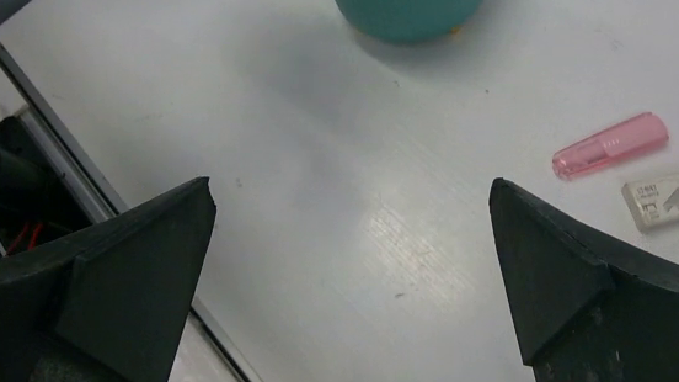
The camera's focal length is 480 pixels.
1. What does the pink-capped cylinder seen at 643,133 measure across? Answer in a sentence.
My estimate is 25 millimeters.
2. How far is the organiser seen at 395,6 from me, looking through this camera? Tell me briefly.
Estimated at 375 millimeters.
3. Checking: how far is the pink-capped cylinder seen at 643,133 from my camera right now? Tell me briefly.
353 millimeters from the camera.
